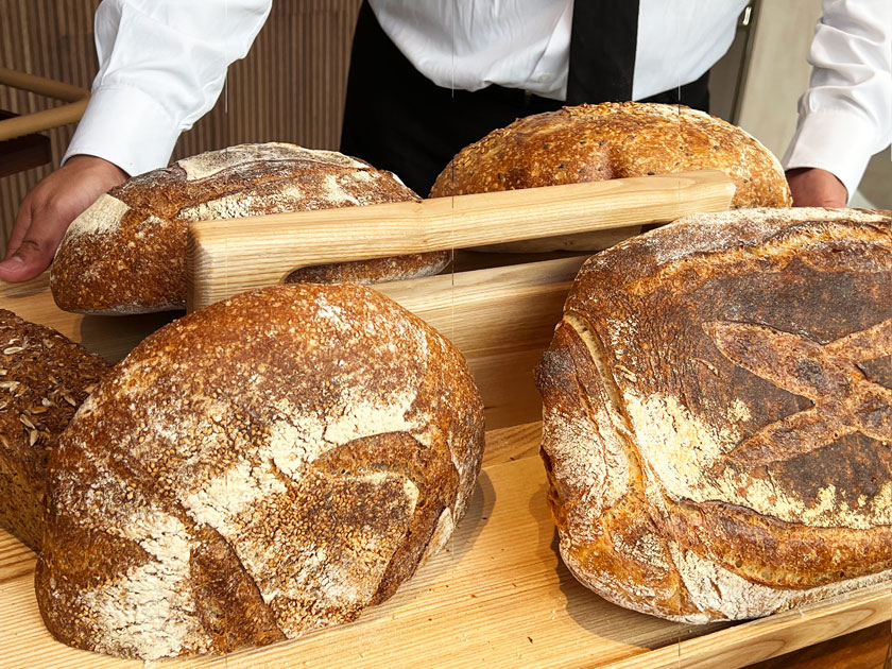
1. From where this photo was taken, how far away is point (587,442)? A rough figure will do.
It's about 82 cm away.
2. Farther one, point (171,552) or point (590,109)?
Point (590,109), by depth.
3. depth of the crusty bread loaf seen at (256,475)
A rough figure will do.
75 cm from the camera.
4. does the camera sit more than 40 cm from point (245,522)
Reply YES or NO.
YES
